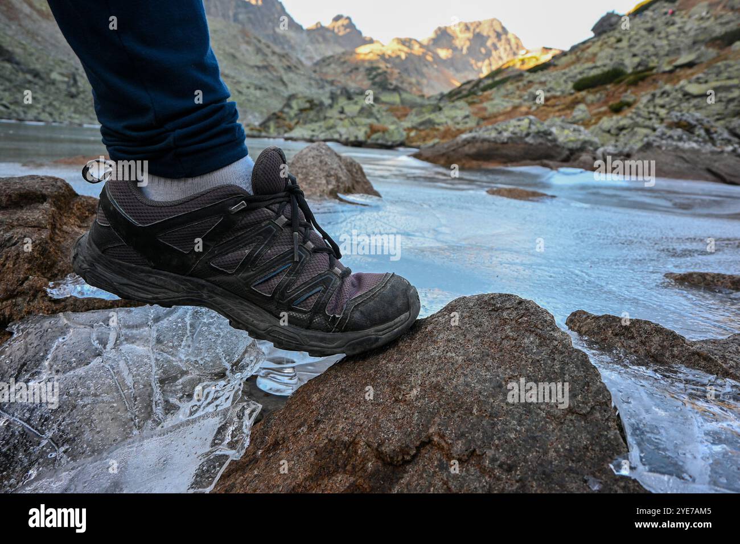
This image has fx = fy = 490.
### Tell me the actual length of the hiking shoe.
approximately 11.0 inches

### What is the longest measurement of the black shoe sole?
approximately 11.2 inches

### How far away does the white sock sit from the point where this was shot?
approximately 15.9 inches

